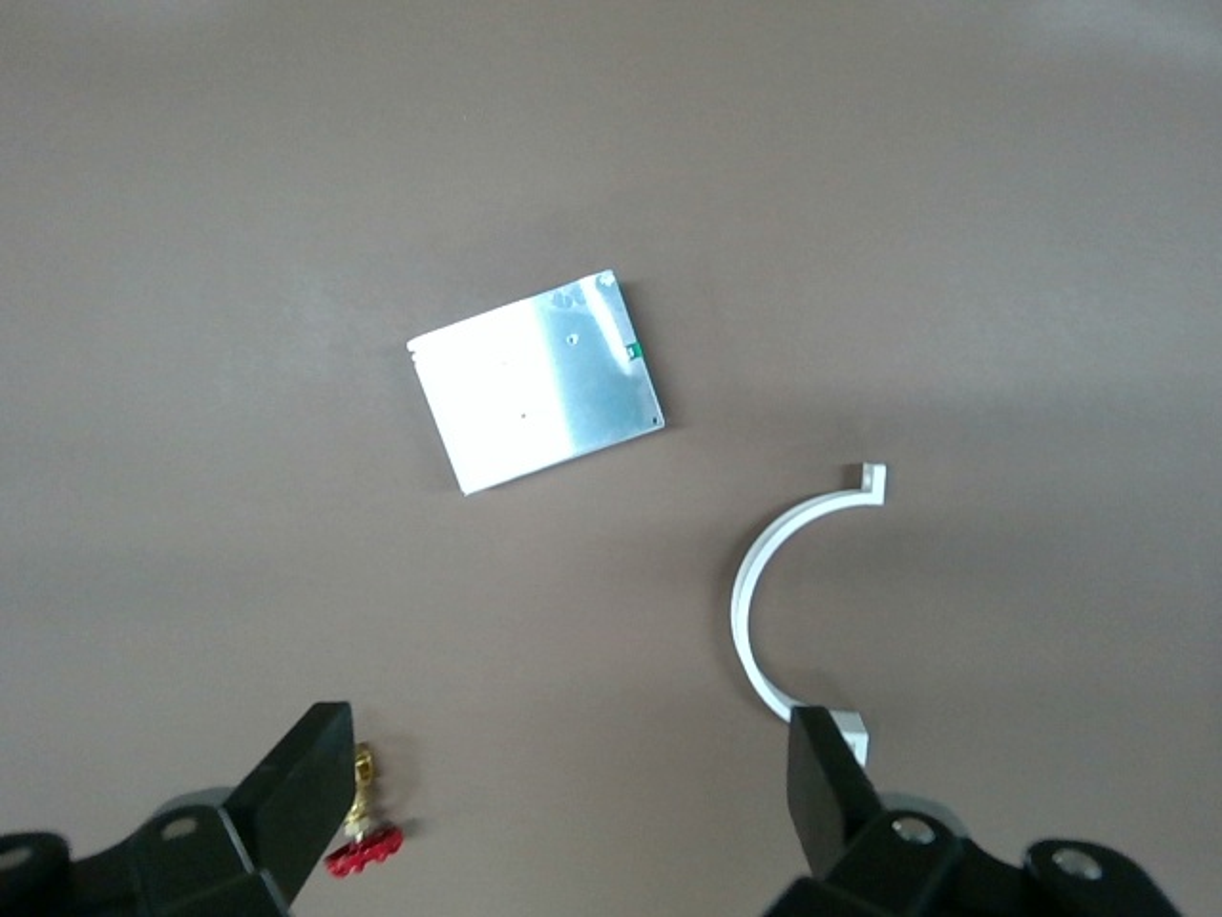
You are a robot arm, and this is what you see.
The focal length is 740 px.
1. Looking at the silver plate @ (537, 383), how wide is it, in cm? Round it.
13 cm
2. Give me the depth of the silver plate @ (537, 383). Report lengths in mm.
443 mm
